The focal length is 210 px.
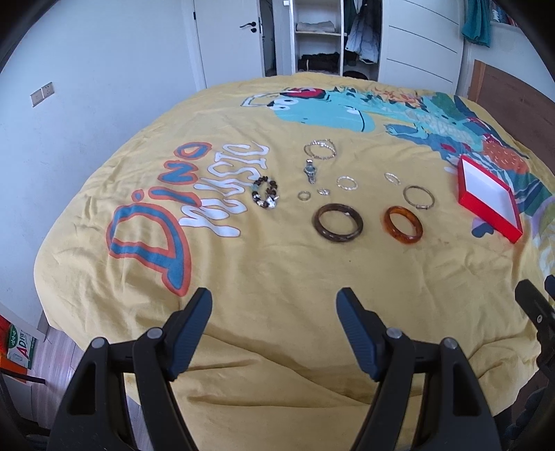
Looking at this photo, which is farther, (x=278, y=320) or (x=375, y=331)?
(x=278, y=320)

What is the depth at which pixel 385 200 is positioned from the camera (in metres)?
0.341

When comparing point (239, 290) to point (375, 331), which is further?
point (239, 290)

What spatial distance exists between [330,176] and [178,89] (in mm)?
2095

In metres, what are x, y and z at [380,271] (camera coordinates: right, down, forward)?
(0.138, 0.049, 0.253)

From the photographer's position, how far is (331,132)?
491 mm

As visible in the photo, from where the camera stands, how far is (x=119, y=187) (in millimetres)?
413

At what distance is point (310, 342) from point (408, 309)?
0.425 feet

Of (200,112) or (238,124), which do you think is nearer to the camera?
(238,124)

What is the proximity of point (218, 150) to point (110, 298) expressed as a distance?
0.378 m

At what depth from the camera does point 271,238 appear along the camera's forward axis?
11.57 inches

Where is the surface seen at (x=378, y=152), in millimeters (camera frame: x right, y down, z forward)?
(245, -194, 435)

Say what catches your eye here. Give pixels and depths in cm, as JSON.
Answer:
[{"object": "quilt", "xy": [263, 271], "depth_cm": 26.0}]

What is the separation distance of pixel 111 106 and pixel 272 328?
1.664 meters

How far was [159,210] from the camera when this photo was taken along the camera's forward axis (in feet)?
1.100

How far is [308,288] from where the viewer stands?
243mm

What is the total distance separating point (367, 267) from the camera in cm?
25.8

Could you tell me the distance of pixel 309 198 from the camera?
348mm
